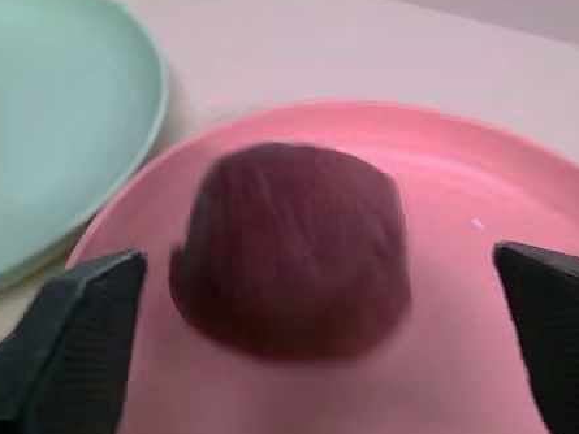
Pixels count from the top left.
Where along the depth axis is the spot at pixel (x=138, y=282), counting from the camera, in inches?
~3.7 inches
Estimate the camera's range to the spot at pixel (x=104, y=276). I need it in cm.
~8.0 centimeters
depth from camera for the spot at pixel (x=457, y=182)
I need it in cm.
~19.8 centimeters
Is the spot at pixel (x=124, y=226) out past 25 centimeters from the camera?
no
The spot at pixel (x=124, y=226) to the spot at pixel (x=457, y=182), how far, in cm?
~12.3 centimeters
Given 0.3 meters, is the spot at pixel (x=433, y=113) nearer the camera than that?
yes
